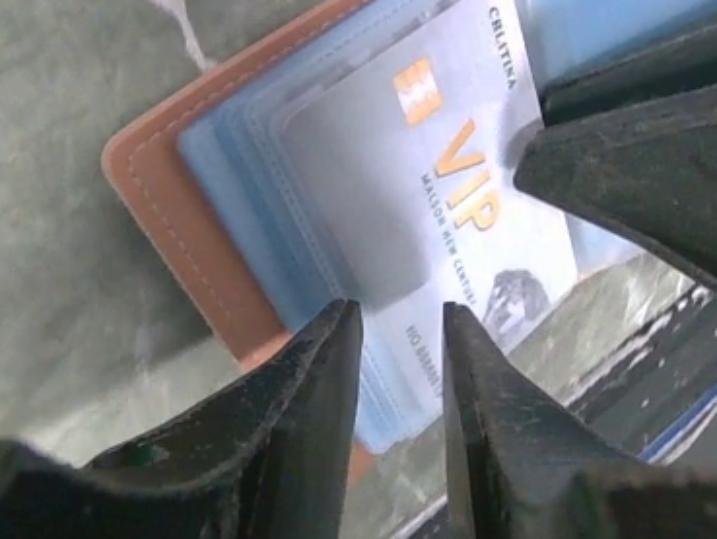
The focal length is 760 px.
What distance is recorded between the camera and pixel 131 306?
142mm

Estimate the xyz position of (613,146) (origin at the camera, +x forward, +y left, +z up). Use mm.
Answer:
(137, -47, 23)

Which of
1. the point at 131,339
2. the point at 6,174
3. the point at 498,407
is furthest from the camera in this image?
the point at 131,339

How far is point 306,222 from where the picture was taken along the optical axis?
0.14m

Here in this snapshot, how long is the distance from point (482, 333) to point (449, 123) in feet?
0.14

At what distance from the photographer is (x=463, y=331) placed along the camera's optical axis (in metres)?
0.13

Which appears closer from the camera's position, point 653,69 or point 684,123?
point 684,123

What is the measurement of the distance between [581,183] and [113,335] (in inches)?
3.60

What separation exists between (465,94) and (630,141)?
0.03 meters

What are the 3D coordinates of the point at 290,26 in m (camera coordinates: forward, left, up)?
(0.133, 0.012, 0.043)

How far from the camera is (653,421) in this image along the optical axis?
27.4 cm

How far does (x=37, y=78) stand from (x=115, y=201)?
24 mm

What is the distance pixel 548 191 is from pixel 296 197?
49 millimetres

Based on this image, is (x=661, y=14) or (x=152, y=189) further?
(x=661, y=14)

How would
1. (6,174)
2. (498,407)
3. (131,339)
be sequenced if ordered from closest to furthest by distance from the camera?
(498,407) → (6,174) → (131,339)

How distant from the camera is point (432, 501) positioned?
221 mm

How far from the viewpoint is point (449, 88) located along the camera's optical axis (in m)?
0.14

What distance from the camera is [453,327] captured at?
137mm

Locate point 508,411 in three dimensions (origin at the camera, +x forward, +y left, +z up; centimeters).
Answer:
(9.6, -1.9, -1.8)

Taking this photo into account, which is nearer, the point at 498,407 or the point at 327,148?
the point at 498,407

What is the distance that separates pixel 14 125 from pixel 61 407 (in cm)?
5.3

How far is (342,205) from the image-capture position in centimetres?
14.4

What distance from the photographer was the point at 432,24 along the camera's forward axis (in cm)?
13.5
